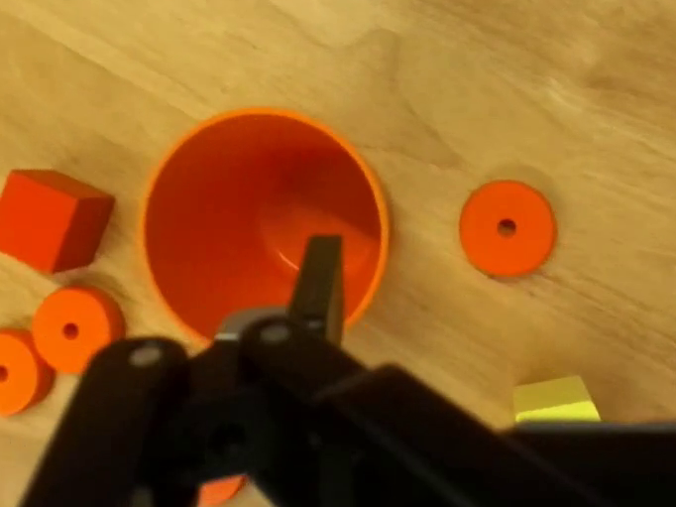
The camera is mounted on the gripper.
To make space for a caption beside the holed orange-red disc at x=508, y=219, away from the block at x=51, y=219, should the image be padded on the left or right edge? Right.
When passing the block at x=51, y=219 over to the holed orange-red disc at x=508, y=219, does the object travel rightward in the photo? Yes.
